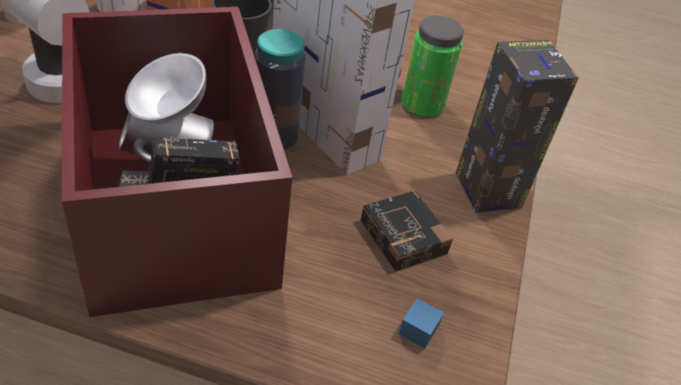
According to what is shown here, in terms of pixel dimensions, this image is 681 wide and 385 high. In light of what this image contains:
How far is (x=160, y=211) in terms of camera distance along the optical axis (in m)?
0.63

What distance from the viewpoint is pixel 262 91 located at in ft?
2.39

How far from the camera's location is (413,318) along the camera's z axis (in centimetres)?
72.1

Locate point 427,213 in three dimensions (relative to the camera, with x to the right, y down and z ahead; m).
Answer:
(0.104, 0.025, 0.829)

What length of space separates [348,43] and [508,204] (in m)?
0.29

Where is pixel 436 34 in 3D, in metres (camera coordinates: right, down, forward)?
(0.126, -0.208, 0.915)

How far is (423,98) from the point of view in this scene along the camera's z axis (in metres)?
0.98

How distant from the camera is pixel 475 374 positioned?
0.71 meters

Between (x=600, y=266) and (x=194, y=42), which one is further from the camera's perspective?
(x=600, y=266)

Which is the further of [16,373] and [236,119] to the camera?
[16,373]

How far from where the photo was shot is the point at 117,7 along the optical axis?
1.07m

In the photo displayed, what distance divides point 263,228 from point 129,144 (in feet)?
0.67

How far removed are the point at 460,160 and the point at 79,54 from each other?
1.601 feet

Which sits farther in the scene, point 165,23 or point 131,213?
point 165,23

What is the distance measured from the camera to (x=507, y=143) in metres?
0.80

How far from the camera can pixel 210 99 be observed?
91.3 cm

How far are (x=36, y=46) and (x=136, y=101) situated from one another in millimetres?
226
